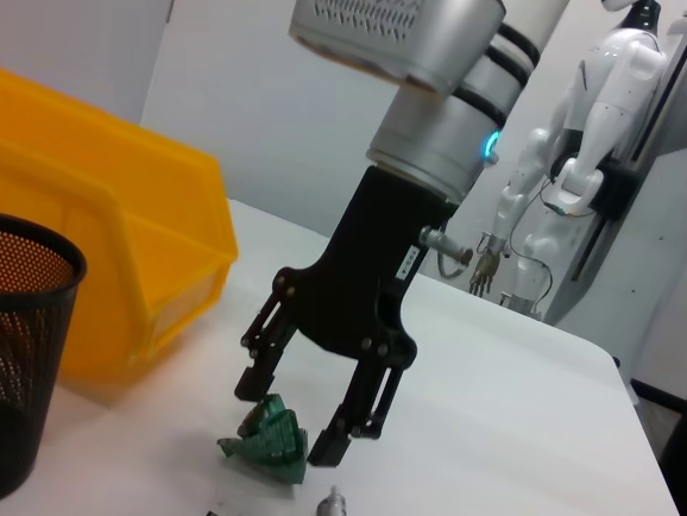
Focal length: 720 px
How far is the point at (421, 458) from me, looking through this camera? Report lengths in centimeters. Answer: 46.7 centimetres.
How far is the point at (506, 233) from me, looking through this camera? Report lengths in centimeters. Answer: 239.4 centimetres.
How far is the point at (307, 365) from me, looking through this camera? Report lengths in centimeters. Answer: 52.8 centimetres.
